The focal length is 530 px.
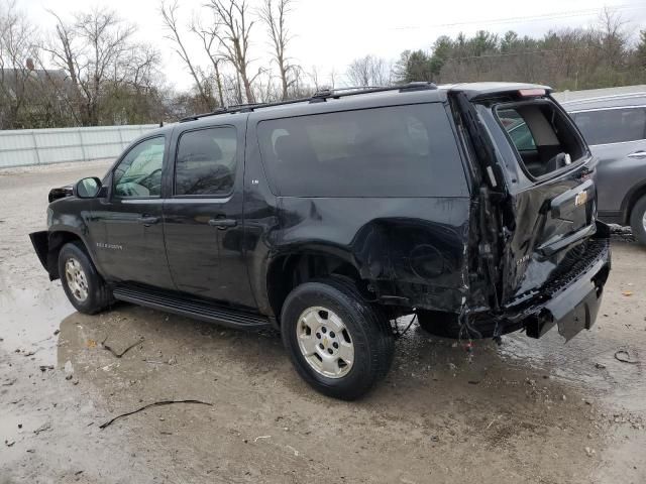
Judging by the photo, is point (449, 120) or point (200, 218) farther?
point (200, 218)

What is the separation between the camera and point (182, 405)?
3.68m

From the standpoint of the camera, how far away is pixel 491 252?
2766 mm

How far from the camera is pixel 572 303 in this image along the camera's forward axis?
10.2 feet

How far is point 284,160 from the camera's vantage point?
3605 millimetres

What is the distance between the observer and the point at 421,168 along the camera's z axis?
2945 mm

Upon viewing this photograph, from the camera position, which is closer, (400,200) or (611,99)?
(400,200)

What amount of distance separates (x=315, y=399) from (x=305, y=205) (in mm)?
1329

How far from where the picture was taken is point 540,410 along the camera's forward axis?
10.7 ft

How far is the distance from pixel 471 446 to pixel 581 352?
1.50m

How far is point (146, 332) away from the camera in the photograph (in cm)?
505

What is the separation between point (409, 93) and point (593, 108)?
16.1 ft

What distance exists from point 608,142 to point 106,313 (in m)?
6.27

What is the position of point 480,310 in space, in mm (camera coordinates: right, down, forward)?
(840, 362, 2828)

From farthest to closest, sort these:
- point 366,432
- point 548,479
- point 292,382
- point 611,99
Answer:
1. point 611,99
2. point 292,382
3. point 366,432
4. point 548,479

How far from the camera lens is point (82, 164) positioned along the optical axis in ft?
102

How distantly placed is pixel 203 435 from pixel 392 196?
1.87 m

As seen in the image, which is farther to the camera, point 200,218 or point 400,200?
point 200,218

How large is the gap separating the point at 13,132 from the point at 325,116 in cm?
3034

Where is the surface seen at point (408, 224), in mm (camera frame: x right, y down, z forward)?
(472, -98, 2941)

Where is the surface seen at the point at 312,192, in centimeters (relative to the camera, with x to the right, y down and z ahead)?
(-7, -32, 341)

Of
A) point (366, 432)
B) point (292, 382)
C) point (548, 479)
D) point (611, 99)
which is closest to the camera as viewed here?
point (548, 479)

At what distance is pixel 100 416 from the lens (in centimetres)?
363
